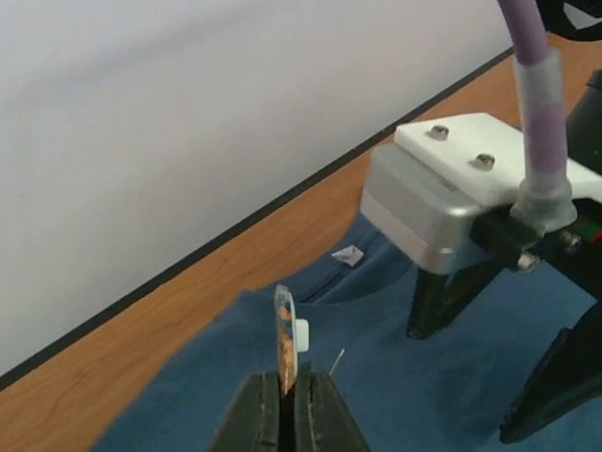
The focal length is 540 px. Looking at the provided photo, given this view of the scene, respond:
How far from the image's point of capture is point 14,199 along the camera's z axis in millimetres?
311

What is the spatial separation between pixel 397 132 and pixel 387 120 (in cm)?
40.9

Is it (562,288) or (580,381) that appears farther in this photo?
(562,288)

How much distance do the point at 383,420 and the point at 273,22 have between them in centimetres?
29.9

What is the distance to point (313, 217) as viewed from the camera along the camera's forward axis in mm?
419

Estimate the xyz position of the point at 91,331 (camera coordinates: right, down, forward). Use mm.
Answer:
(-134, 67, 340)

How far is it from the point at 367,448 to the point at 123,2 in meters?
0.322

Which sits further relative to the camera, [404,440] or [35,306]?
[35,306]

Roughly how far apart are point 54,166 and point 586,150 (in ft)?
0.928

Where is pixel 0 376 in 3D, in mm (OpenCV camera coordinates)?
(-195, 98, 341)

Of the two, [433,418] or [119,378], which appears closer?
[433,418]

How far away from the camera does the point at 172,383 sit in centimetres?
29.5

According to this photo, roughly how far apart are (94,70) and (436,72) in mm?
410

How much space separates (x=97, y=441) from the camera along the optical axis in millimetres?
270

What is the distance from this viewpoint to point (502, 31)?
0.695m

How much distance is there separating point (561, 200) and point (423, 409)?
0.514 ft

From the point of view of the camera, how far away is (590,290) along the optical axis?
180 millimetres

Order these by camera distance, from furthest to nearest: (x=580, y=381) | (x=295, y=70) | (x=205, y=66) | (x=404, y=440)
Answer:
(x=295, y=70)
(x=205, y=66)
(x=404, y=440)
(x=580, y=381)

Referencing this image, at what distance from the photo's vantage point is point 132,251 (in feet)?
1.266

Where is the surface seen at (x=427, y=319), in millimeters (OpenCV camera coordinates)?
(57, 42, 248)

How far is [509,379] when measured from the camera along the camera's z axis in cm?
27.4

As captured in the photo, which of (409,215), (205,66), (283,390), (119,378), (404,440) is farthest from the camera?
(205,66)

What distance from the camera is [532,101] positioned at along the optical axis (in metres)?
0.129
